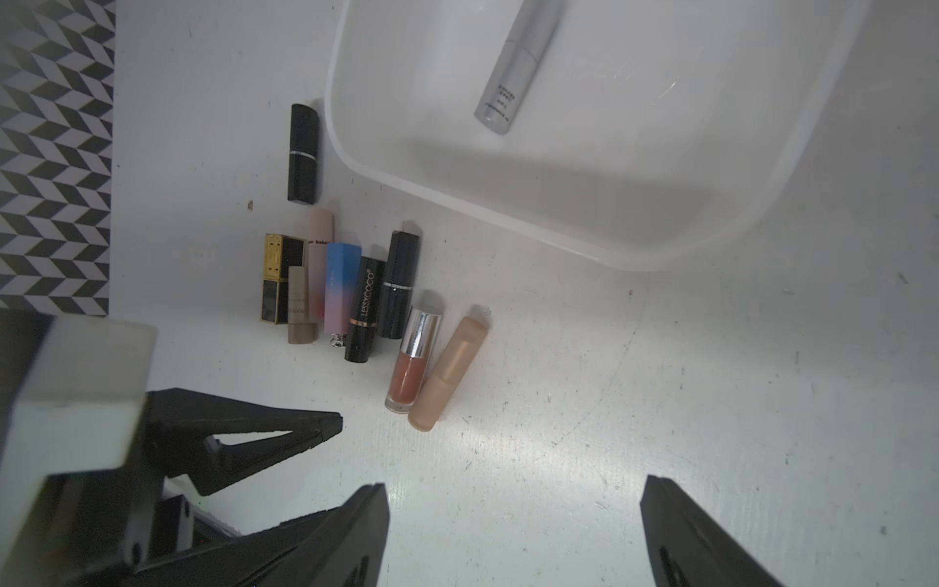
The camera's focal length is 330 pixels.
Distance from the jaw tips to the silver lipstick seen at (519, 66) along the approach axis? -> about 7.2in
